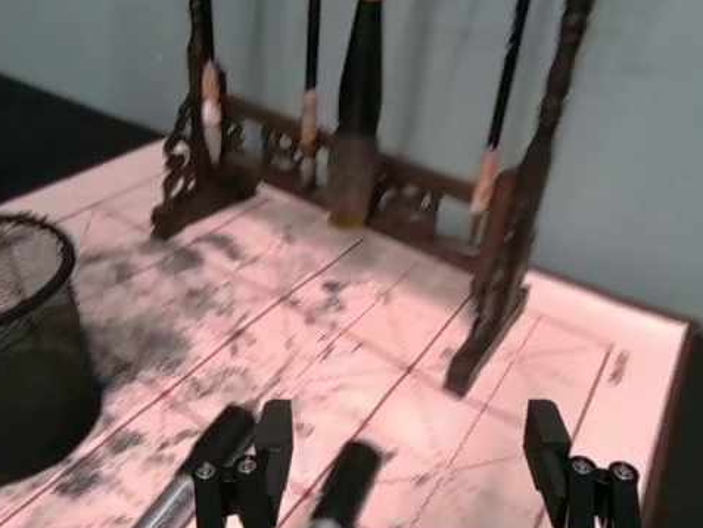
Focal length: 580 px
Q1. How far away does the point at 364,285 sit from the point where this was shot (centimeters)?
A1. The depth is 43.4 cm.

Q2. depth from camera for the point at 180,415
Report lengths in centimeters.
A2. 32.5 cm from the camera.

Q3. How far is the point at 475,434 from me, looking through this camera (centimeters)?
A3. Somewhere near 32.7 cm.

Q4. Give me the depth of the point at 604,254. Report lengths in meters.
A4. The point at 604,254 sits about 0.413 m away.

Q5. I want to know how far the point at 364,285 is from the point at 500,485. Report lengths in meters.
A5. The distance is about 0.179 m.

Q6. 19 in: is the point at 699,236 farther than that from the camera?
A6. no

